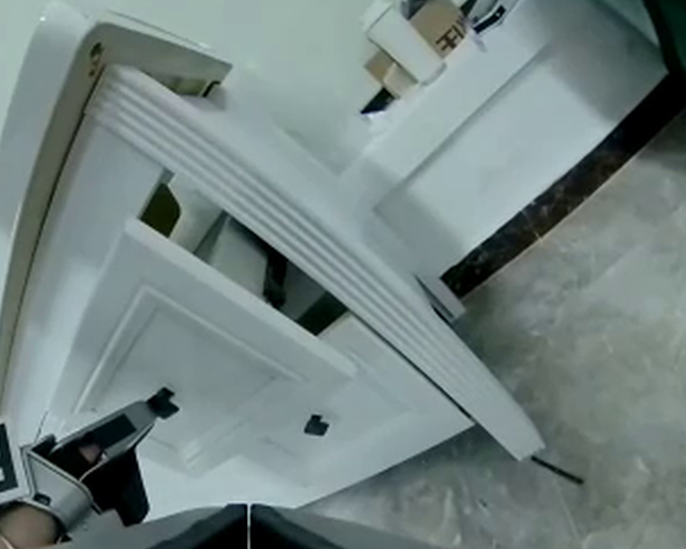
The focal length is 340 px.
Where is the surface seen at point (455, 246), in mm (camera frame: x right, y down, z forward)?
(261, -69, 823)

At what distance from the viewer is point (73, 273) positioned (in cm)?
30.7

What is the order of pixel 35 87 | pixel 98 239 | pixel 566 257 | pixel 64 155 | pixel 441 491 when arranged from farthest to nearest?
pixel 566 257
pixel 441 491
pixel 98 239
pixel 64 155
pixel 35 87

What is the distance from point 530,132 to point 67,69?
801 millimetres

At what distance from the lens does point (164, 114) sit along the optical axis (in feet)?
0.83

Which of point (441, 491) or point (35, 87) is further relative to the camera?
point (441, 491)

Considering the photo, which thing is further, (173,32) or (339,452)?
(173,32)

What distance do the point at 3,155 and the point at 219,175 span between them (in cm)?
19.5

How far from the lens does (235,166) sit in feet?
0.92

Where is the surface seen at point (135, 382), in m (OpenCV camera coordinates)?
(-0.190, 0.097, 0.268)

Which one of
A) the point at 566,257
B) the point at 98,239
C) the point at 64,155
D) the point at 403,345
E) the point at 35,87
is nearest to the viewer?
the point at 35,87

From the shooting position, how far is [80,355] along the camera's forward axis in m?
0.24

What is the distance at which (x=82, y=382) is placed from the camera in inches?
10.13

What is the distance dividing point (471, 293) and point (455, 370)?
0.50m

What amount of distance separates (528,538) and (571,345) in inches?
12.91

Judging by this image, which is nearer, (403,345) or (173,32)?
(403,345)

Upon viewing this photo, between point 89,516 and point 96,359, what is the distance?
0.14 meters

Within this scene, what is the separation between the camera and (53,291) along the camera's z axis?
0.31 m

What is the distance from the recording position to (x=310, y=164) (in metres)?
0.68

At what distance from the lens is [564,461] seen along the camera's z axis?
453mm

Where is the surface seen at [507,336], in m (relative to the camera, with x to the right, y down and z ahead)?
(0.341, 0.117, 0.698)

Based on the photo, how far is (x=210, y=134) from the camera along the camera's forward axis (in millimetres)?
268

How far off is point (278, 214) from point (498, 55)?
0.63m
